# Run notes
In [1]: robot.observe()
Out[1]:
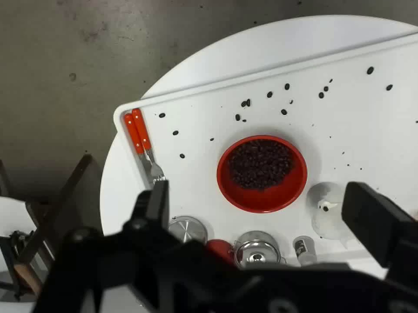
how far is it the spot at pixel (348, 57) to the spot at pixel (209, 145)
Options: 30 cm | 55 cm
30 cm
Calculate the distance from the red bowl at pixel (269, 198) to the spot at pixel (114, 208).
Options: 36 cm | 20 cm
36 cm
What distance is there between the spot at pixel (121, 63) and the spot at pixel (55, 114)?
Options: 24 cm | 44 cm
44 cm
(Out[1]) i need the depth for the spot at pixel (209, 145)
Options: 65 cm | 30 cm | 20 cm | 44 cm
65 cm
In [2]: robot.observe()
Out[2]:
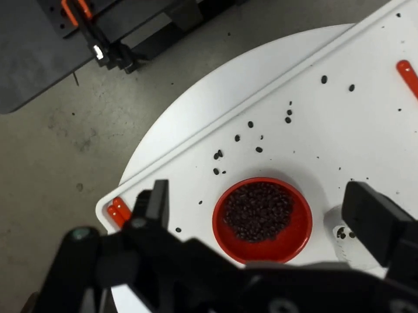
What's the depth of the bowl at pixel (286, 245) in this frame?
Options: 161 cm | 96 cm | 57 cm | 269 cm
57 cm
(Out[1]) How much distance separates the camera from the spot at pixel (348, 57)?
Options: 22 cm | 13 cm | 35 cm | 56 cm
56 cm
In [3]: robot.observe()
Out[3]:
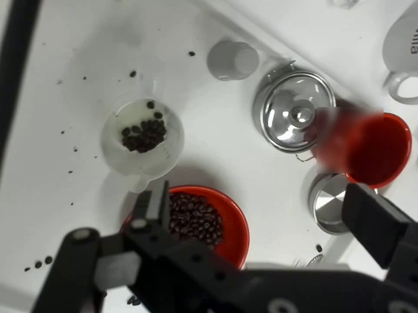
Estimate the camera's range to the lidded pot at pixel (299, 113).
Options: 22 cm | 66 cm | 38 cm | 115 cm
38 cm
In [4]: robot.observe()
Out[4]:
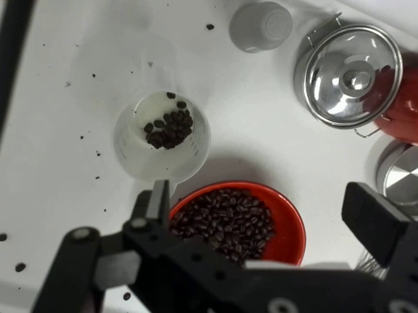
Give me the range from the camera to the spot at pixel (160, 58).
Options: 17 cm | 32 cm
32 cm
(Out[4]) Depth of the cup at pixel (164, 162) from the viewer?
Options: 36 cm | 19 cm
36 cm
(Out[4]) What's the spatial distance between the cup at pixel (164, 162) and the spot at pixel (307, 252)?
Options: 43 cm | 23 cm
23 cm
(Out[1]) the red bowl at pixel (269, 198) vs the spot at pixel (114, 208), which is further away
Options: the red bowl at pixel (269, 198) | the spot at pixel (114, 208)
the spot at pixel (114, 208)
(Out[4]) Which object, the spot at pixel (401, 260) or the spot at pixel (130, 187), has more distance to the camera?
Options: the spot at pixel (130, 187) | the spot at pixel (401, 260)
the spot at pixel (130, 187)
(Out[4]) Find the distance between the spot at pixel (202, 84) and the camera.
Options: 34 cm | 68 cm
34 cm
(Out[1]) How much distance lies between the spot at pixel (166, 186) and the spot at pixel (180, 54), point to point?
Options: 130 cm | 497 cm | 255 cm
130 cm
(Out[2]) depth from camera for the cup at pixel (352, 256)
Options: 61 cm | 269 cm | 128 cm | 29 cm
61 cm
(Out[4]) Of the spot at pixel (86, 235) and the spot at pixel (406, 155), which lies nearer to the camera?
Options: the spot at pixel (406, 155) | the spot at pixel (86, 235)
the spot at pixel (86, 235)
